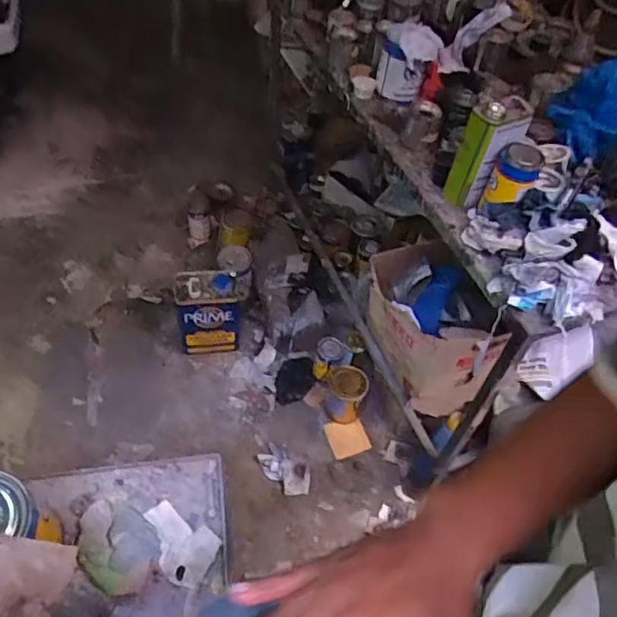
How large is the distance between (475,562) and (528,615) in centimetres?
4.7

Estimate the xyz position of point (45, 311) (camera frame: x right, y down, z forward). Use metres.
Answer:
(-0.778, 0.008, 1.671)

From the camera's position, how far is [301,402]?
61.98 inches

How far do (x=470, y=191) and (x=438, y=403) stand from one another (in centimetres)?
54.8

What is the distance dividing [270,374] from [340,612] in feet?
4.220

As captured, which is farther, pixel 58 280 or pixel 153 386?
pixel 58 280

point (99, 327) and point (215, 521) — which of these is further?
point (99, 327)

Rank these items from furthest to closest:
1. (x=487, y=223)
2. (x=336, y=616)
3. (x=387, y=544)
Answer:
1. (x=487, y=223)
2. (x=387, y=544)
3. (x=336, y=616)

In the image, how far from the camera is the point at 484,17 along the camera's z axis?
4.188 feet

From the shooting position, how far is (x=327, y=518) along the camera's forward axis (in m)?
1.395

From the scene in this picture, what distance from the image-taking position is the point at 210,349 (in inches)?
63.76

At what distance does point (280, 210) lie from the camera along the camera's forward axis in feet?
6.431

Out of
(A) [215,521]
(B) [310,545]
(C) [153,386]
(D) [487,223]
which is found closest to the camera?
(A) [215,521]

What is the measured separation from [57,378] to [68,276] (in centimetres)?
35.8

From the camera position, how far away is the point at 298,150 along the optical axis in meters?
2.101

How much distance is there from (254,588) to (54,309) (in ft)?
4.942

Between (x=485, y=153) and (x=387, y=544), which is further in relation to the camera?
(x=485, y=153)

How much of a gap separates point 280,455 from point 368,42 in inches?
39.87

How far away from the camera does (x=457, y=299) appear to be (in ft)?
4.129

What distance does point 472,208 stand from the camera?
1.064 m

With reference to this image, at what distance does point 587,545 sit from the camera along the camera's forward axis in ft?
1.120

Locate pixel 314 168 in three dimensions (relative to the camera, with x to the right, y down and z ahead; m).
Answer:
(0.024, -0.518, 2.089)

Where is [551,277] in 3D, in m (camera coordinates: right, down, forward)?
(0.382, -0.048, 0.889)
